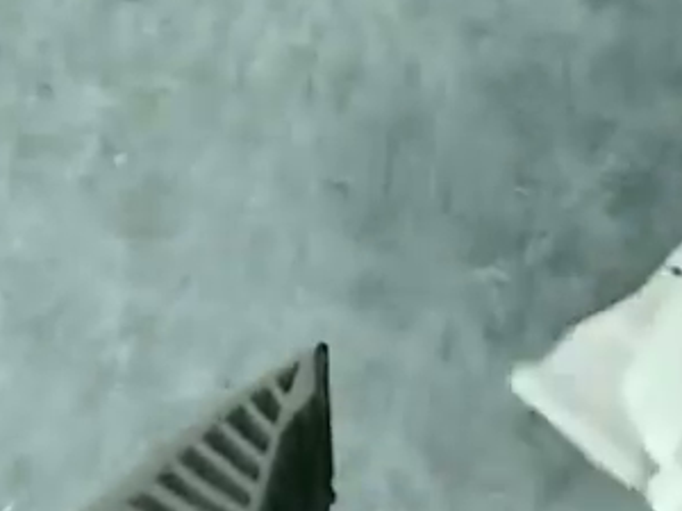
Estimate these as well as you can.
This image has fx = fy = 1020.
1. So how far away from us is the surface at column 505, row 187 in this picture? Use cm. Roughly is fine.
That's 15 centimetres.
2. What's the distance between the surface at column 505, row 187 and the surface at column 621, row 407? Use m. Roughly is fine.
It's about 0.04 metres.
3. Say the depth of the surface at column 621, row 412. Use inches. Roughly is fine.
I'd estimate 6 inches.
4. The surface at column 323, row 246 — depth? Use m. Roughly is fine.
That's 0.17 metres.
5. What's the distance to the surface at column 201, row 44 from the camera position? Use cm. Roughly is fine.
Depth: 18 centimetres.
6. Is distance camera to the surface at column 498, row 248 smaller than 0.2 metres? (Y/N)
Y
